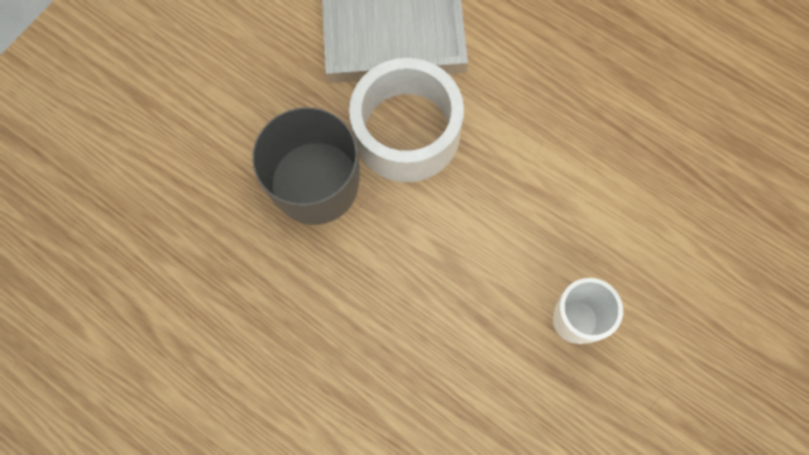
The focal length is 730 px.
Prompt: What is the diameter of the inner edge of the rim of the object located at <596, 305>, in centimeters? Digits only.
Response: 4.1

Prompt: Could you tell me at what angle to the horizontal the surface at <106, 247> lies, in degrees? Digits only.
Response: 0

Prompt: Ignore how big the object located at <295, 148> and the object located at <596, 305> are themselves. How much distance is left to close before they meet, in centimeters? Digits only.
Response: 18.7

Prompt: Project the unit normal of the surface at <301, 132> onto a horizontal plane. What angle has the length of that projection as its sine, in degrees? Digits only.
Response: 86

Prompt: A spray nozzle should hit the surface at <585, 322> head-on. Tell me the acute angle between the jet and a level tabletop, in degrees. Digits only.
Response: 90

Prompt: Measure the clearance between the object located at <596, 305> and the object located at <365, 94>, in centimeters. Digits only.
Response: 15.0

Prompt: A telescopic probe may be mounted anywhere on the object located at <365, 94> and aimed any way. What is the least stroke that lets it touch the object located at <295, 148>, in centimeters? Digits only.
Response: 0.5

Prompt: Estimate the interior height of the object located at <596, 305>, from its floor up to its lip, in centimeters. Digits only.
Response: 5.5

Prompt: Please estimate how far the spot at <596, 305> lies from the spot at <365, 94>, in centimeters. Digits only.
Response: 26.0

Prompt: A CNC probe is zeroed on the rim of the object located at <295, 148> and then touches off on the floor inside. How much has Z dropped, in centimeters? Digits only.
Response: 6.4

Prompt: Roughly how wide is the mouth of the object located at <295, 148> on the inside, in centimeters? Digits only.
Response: 8.1

